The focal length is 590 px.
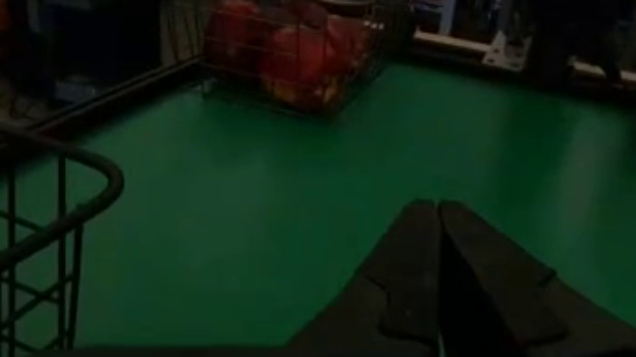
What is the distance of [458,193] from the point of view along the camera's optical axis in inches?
17.91

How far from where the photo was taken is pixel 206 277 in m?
0.355

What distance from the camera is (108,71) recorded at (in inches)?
101.22

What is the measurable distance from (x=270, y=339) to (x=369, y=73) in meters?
0.420

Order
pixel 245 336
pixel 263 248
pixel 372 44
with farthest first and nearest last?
pixel 372 44 > pixel 263 248 > pixel 245 336

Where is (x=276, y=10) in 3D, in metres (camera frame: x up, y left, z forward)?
(0.162, 0.040, 0.563)

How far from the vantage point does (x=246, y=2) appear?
22.03 inches

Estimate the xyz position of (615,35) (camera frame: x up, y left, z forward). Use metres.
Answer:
(0.167, -0.348, 0.645)

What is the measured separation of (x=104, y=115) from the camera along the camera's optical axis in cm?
53.1

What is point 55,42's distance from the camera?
2582mm

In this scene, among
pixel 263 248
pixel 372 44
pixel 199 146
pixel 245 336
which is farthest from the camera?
pixel 372 44

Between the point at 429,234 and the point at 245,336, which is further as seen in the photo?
the point at 245,336

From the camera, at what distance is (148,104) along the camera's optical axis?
1.872ft

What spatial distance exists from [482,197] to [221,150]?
214 mm

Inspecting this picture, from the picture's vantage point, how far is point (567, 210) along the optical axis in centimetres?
44.1

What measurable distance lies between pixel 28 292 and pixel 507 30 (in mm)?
643

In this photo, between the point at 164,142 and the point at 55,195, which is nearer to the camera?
the point at 55,195

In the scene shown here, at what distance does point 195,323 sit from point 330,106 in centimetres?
29.6

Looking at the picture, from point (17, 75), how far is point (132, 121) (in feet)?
8.766

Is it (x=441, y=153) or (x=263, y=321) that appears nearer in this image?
(x=263, y=321)

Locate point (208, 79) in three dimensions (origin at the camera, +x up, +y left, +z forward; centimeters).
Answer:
(10.3, 11.1, 61.8)

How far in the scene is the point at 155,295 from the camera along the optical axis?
0.339m

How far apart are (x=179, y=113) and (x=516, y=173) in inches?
12.15
